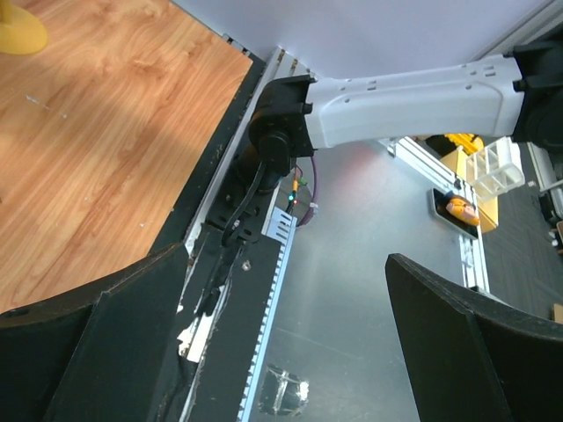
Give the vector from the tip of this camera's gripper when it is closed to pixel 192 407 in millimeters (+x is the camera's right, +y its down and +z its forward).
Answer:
(-87, 161, 167)

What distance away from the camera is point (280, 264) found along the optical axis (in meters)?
0.44

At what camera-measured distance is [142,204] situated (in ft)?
1.23

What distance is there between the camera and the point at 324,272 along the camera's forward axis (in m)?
0.47

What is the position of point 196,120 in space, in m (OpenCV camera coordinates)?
(-0.123, -0.127, 0.466)

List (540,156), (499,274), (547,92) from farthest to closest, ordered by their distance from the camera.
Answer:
(540,156)
(499,274)
(547,92)

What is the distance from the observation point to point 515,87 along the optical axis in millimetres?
278

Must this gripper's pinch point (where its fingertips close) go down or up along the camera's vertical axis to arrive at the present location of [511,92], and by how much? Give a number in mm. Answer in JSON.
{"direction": "up", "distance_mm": 117}

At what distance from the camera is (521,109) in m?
0.28

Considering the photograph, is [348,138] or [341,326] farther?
[341,326]

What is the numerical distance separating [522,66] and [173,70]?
416mm

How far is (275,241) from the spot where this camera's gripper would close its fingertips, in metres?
0.30

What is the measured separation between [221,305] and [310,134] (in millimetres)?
206

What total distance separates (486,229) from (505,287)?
727mm

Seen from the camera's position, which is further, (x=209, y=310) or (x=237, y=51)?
(x=237, y=51)

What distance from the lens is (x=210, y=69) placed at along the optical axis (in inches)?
20.60

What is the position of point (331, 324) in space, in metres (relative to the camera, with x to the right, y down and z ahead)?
(0.057, 0.143, 0.442)

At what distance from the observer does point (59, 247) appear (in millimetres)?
315

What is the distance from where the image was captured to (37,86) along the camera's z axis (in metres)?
0.37

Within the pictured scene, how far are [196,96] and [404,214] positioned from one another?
0.41 meters

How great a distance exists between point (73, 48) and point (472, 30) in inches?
23.47

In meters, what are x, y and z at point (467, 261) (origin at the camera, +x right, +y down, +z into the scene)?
(0.363, 0.095, 0.686)

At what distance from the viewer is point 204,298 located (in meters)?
0.37

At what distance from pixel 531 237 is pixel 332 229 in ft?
10.76

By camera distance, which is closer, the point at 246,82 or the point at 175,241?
the point at 175,241

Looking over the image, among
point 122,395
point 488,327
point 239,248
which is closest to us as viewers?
point 488,327

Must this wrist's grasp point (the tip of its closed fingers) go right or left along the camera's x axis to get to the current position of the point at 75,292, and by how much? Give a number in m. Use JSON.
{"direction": "left", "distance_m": 0.056}
